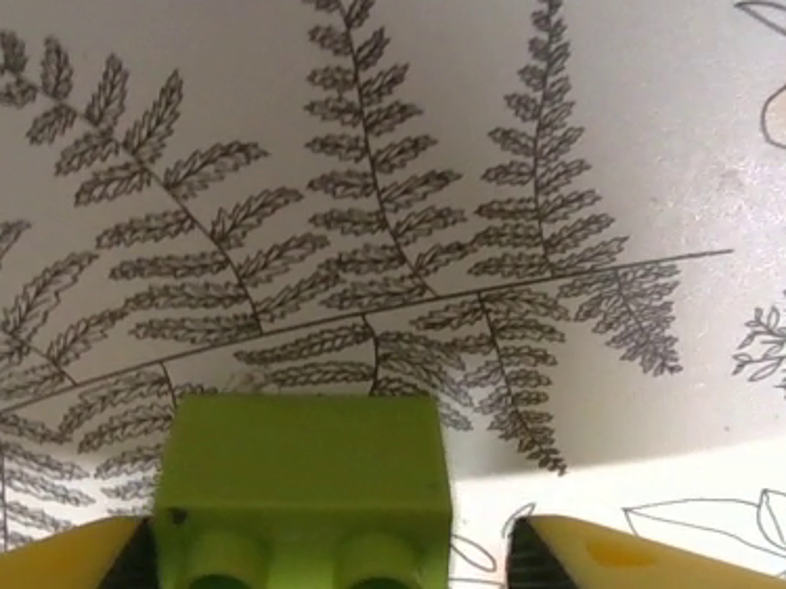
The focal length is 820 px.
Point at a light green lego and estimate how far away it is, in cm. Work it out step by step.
Pixel: (304, 474)
Edges: (157, 558), (446, 562)
Apparent span = sqrt((446 - 157)**2 + (562 - 558)**2) = 289 px
Physical span ~ 3.1 cm
Depth = focal length * physical span / apparent span = 820 * 3.1 / 289 = 8.8 cm
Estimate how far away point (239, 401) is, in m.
0.098
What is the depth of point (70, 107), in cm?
8.4
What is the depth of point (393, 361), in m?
0.097
